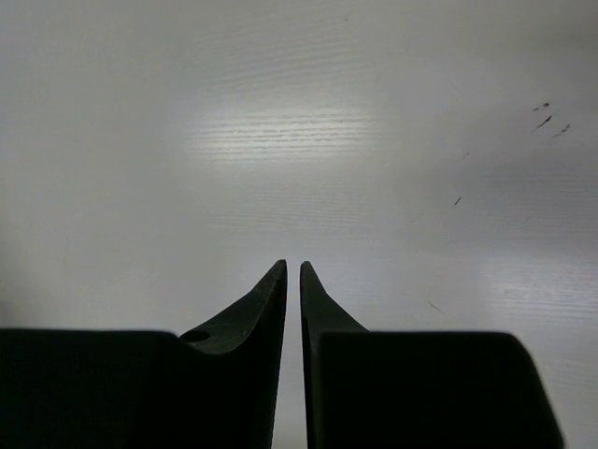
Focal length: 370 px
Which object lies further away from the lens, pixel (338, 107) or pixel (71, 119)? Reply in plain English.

That would be pixel (71, 119).

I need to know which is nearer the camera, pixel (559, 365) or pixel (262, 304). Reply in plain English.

Pixel (262, 304) is nearer.

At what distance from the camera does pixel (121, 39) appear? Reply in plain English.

About 33.5cm.

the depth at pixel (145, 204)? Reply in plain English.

38.1cm.

